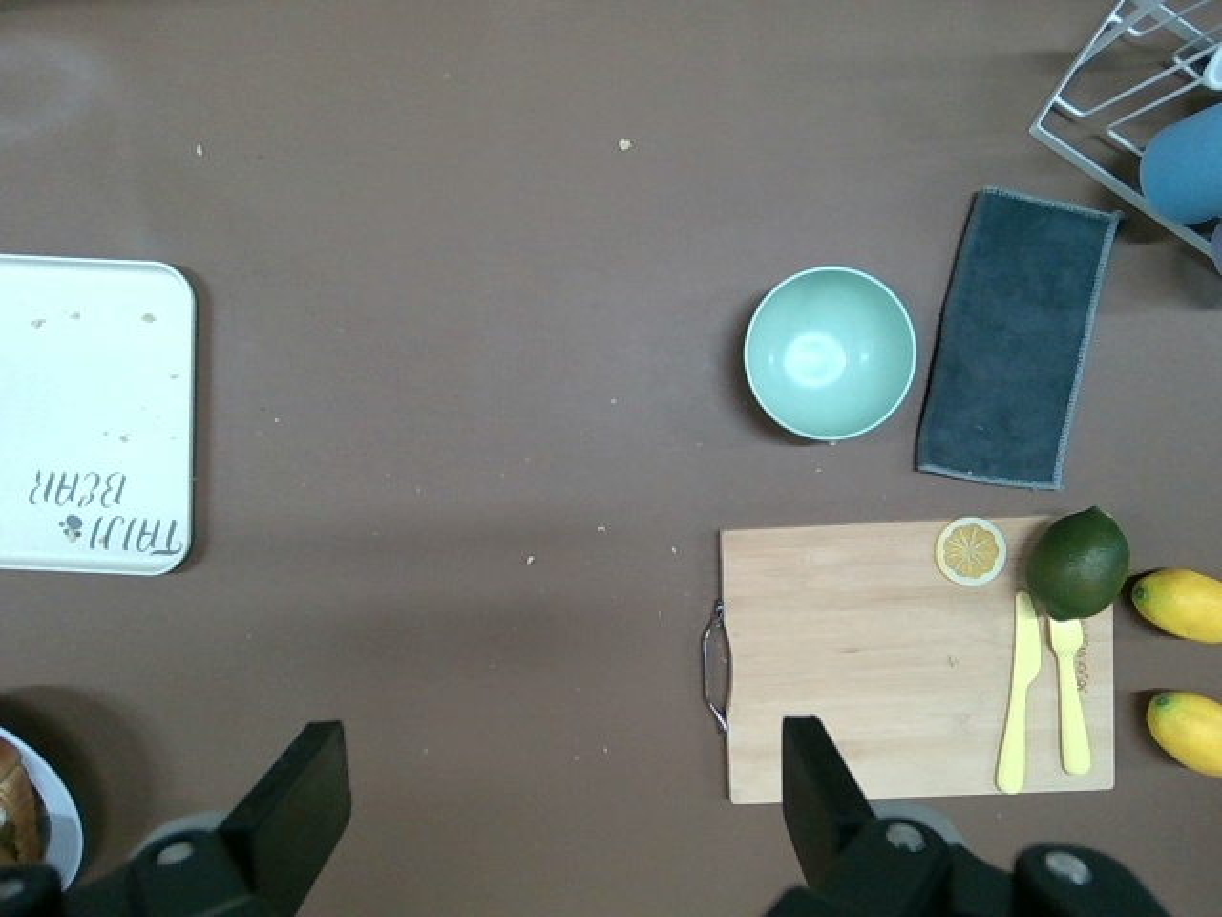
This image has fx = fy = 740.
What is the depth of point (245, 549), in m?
0.635
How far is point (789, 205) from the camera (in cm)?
61.4
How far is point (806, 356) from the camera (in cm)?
60.8
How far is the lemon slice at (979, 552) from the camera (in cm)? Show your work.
Physical size ≈ 5.8 cm
Opposite edges: (936, 552), (1005, 552)
Apparent size = 1005 - 936 = 69 px
Depth = focal length * physical size / apparent size = 740 * 5.8 / 69 = 62.2 cm
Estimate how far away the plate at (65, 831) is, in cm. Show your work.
Physical size ≈ 11.7 cm
Opposite edges: (30, 746), (75, 874)
Apparent size = sqrt((75 - 30)^2 + (874 - 746)^2) = 136 px
Depth = focal length * physical size / apparent size = 740 * 11.7 / 136 = 63.7 cm
